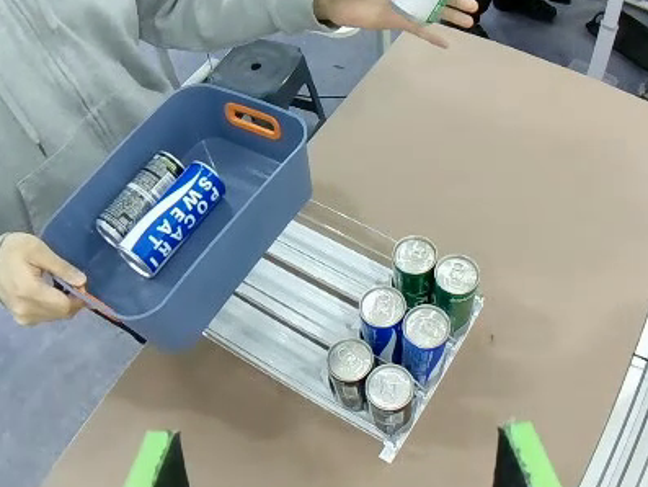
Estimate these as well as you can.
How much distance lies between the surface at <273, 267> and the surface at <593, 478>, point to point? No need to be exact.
57 centimeters

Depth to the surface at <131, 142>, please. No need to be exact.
67 centimeters

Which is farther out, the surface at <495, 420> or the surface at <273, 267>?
the surface at <273, 267>

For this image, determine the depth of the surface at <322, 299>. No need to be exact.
80 centimeters

